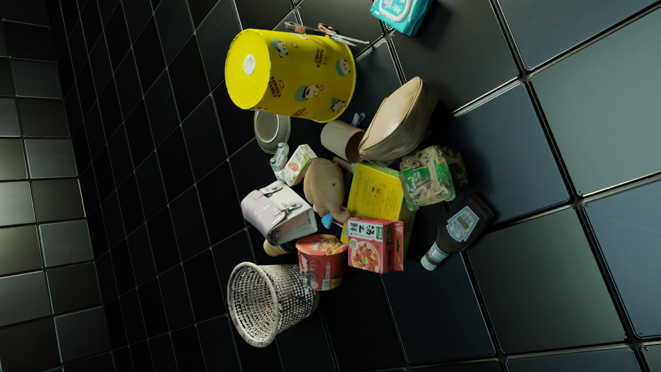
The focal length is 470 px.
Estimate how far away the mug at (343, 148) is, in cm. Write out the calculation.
Edge pixels: (320, 134), (362, 159)
True size ≈ 12.1 cm
Size in the image = √((362 - 320)² + (159 - 134)²) = 49 px
Depth = focal length × true size / size in the image = 470 × 12.1 / 49 = 116.1 cm
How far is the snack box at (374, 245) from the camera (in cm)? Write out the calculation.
Edge pixels: (347, 244), (403, 244)
True size ≈ 12.5 cm
Size in the image = 403 - 347 = 56 px
Depth = focal length × true size / size in the image = 470 × 12.5 / 56 = 104.9 cm
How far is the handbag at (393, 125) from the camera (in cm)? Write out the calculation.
Edge pixels: (422, 79), (376, 163)
True size ≈ 20.2 cm
Size in the image = √((422 - 376)² + (163 - 79)²) = 96 px
Depth = focal length × true size / size in the image = 470 × 20.2 / 96 = 98.9 cm
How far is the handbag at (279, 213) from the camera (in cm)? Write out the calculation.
Edge pixels: (254, 190), (303, 236)
True size ≈ 18.7 cm
Size in the image = √((303 - 254)² + (236 - 190)²) = 67 px
Depth = focal length × true size / size in the image = 470 × 18.7 / 67 = 131.2 cm
